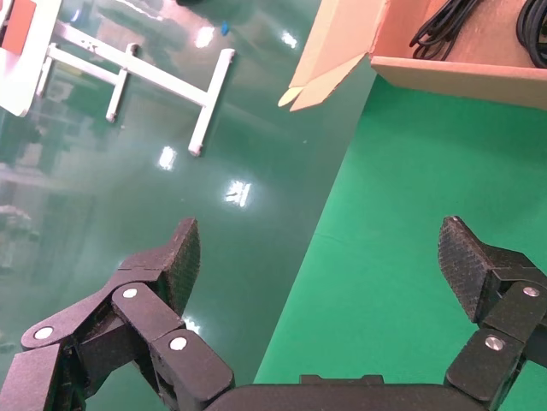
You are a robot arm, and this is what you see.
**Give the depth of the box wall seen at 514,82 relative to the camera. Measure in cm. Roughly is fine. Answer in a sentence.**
The camera is separated from the box wall seen at 514,82 by 23 cm.

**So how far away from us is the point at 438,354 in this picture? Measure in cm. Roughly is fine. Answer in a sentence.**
Looking through the camera, the point at 438,354 is about 27 cm away.

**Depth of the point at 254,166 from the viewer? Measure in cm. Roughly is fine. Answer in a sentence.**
The distance between the lens and the point at 254,166 is 128 cm.

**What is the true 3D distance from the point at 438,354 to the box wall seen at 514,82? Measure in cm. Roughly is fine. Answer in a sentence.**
Taking depth into account, the point at 438,354 and the box wall seen at 514,82 are 20 cm apart.

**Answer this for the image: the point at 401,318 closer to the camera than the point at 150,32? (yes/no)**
yes

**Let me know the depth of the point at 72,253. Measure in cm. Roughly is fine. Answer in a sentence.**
The photo places the point at 72,253 at a depth of 198 cm.

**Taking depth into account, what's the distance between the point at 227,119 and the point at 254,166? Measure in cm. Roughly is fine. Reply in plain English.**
Straight-line distance, the point at 227,119 to the point at 254,166: 25 cm.

